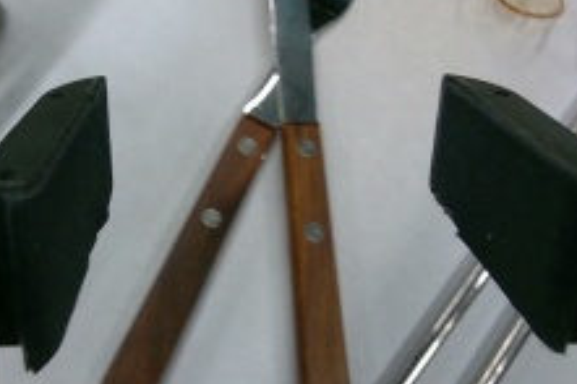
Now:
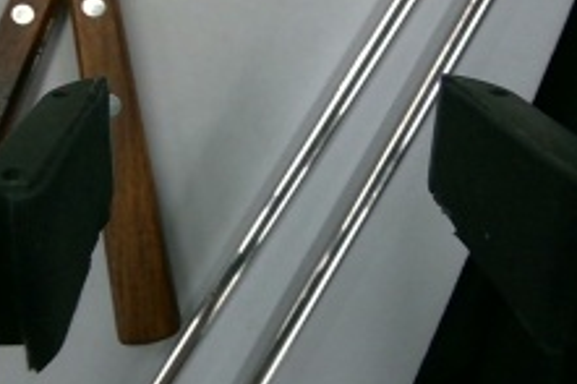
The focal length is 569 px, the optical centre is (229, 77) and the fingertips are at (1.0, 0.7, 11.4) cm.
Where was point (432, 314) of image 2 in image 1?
out of view
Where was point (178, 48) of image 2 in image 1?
[362, 187]
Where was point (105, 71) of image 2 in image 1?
[311, 204]
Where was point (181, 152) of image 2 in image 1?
[360, 276]
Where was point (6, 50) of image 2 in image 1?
[230, 174]
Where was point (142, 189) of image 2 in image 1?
[332, 306]
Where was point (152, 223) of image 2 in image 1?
[339, 337]
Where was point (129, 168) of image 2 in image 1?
[325, 287]
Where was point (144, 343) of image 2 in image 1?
out of view
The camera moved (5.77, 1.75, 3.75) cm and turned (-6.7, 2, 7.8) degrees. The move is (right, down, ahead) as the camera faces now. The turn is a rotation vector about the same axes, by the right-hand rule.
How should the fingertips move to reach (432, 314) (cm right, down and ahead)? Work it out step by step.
Match in image 1: out of view, so can't triangulate
Estimated depth ≈ 15.5 cm
Right of the camera = (x − centre x) × depth ÷ focal length = (432 − 229) × 15.5 ÷ 569 = 5.5 cm
Down from the camera = (y − centre y) × depth ÷ focal length = (314 − 77) × 15.5 ÷ 569 = 6.5 cm
Offset = (right, down, depth) − fingertips = (5.5, 6.5, 15.5) − (1.0, 0.7, 11.4) = (4.5, 5.8, 4.1) cm
Is that point where the fingertips would close? no
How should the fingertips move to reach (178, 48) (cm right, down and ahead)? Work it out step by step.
Match in image 1: (362, 187)
Lens distortion: small
Without the rotation = (362, 187) rotated by (6.7, -2, -7.8) degrees = (348, 102)
Shift in x = 348 − 178 = 170 px
Pixels from centre = 348 − 229 = 119 px
Depth = (focal length × move right − pixels from centre × move ahead) ÷ shift = (569 × 5.77 − 119 × 3.75) ÷ 170 = (3283.13 − 446.25) ÷ 170 = 2836.88 ÷ 170 = 16.7 cm
Right of the camera = (x − centre x) × depth ÷ focal length = (178 − 229) × 16.7 ÷ 569 = -1.5 cm
Down from the camera = (y − centre y) × depth ÷ focal length = (48 − 77) × 16.7 ÷ 569 = -0.9 cm
Offset = (right, down, depth) − fingertips = (-1.5, -0.9, 16.7) − (1.0, 0.7, 11.4) = (-2.5, -1.6, 5.3) cm
Is that point where the fingertips would close? no
